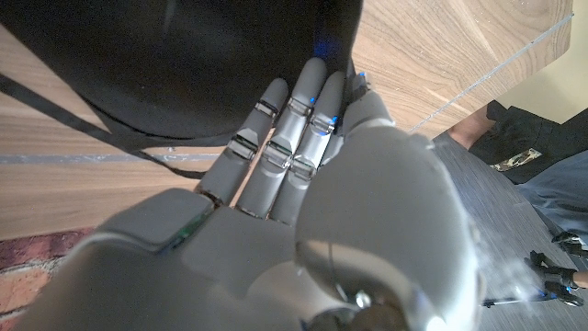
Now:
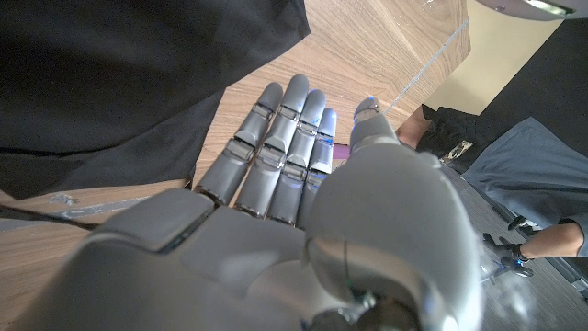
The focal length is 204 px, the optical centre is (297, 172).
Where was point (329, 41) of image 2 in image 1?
[396, 38]
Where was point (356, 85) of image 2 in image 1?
[415, 79]
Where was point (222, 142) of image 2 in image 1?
hidden
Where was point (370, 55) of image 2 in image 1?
[437, 52]
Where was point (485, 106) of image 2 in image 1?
[574, 114]
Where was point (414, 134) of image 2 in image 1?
[472, 134]
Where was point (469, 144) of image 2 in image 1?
[538, 154]
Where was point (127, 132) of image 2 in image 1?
[219, 106]
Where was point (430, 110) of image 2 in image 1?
[501, 108]
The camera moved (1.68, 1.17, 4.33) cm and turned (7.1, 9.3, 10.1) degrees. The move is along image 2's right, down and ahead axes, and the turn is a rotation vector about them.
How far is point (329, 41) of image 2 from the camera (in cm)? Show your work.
Same point in image 1: (396, 38)
Lens distortion: small, but non-square pixels can throw off triangulation
Depth by eye ~ 27.8 cm
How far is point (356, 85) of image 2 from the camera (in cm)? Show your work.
Same point in image 1: (415, 79)
Lens distortion: small, but non-square pixels can throw off triangulation
Depth by eye ~ 38.9 cm
